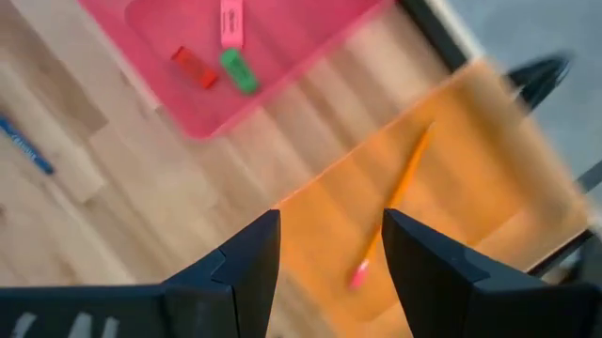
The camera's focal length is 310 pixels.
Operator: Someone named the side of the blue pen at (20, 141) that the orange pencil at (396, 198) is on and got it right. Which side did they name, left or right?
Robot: right
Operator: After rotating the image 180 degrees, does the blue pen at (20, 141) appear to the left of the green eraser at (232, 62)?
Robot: no
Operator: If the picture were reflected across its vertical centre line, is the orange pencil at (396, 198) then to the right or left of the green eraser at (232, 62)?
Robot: left
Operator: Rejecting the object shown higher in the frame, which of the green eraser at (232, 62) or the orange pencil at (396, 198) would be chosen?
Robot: the orange pencil
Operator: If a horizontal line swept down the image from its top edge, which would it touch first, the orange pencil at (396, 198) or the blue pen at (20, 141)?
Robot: the blue pen
